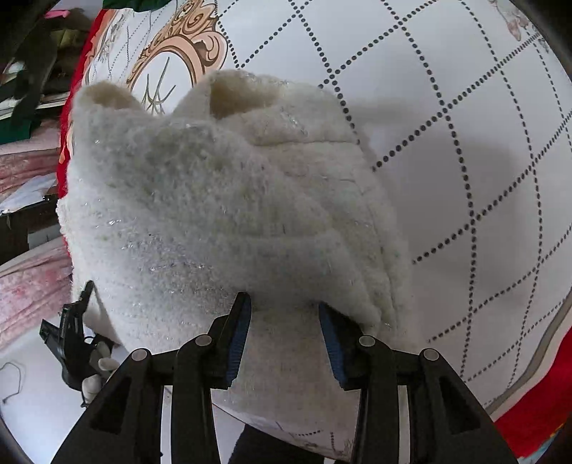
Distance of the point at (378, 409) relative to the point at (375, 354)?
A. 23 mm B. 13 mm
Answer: A.
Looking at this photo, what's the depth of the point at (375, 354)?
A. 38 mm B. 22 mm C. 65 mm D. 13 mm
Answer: C.
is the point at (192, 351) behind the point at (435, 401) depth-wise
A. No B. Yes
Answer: B.
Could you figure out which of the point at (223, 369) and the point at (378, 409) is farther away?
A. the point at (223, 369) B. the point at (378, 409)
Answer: A.
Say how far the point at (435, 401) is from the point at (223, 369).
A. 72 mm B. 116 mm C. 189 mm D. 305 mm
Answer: A.
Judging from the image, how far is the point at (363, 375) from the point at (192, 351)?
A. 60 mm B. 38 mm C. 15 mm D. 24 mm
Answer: A.
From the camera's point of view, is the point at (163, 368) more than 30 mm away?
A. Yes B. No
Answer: A.
